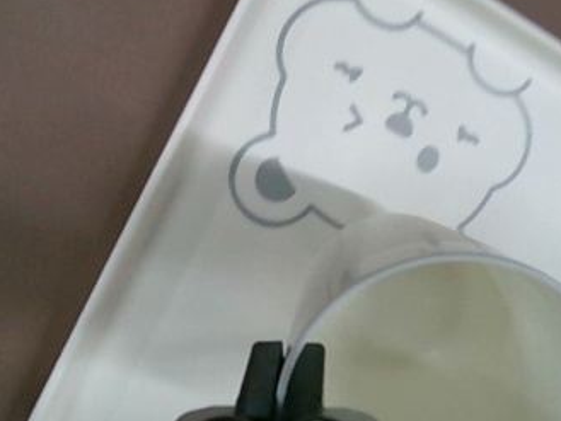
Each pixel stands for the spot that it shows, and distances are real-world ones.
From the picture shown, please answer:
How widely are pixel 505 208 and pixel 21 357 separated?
17.3 cm

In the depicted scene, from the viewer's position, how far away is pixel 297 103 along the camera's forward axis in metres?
0.217

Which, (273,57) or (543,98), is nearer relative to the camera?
(273,57)

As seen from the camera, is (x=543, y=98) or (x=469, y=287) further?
(x=543, y=98)

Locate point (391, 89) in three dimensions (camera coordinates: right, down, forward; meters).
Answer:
(0.038, -0.042, 0.223)

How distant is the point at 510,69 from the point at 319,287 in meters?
0.115

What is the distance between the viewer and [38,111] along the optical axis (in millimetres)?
206

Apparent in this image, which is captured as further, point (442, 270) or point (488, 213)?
point (488, 213)

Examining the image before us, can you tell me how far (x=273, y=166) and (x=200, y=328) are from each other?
59 millimetres

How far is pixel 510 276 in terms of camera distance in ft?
0.594

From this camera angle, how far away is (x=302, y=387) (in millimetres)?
142

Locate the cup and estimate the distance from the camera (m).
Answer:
[476,355], 0.199 m

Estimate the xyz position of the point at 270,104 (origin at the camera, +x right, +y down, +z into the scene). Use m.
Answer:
(-0.003, -0.035, 0.215)

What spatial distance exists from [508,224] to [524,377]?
0.079m

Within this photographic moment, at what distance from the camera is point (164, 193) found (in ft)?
0.702

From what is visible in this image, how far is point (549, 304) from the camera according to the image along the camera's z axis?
0.160m

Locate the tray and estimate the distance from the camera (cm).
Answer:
(188,253), 21.9 cm

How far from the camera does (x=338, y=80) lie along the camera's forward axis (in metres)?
0.218

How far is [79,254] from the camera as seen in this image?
0.710 feet
